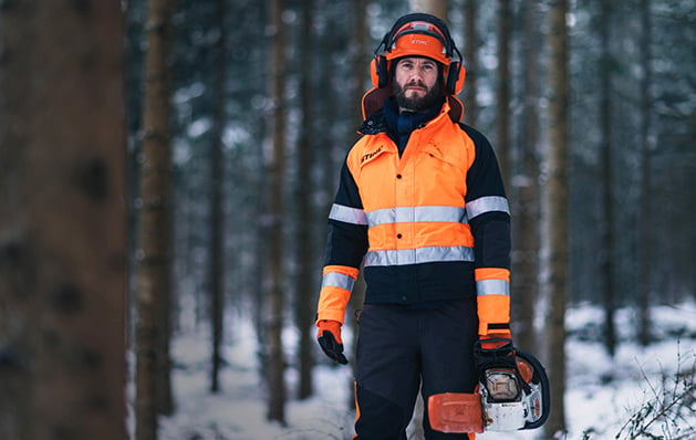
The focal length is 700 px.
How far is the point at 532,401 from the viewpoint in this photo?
12.5ft

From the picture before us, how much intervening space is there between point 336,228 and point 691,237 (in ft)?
81.9

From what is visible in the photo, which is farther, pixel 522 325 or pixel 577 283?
pixel 577 283

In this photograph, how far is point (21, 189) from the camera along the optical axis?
2.04 meters

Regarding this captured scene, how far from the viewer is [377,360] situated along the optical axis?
12.8 ft

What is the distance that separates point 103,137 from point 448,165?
7.35ft

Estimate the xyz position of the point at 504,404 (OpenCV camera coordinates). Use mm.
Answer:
(805, 951, 3613)

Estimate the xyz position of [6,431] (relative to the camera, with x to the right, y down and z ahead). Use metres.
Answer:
(-0.99, 0.61, 2.02)

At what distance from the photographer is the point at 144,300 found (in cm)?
746

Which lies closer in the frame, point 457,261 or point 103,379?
point 103,379

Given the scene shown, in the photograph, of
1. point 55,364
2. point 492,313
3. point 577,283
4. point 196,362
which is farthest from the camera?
point 577,283

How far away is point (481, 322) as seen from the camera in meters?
3.71

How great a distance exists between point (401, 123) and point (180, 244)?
97.5ft

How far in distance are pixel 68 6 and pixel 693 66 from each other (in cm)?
2246

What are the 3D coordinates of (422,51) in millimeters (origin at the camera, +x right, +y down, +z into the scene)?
(443, -1008, 4180)

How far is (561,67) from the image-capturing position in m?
8.84

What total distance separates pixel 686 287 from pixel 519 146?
17.8 m

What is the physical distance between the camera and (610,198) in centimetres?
1630

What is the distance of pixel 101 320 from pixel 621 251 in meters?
28.2

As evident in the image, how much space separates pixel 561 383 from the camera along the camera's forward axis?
861 cm

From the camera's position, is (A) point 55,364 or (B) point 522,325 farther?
(B) point 522,325

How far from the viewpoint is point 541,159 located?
15.5 metres

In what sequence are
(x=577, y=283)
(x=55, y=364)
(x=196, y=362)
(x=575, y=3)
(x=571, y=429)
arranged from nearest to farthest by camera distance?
(x=55, y=364) < (x=571, y=429) < (x=575, y=3) < (x=196, y=362) < (x=577, y=283)
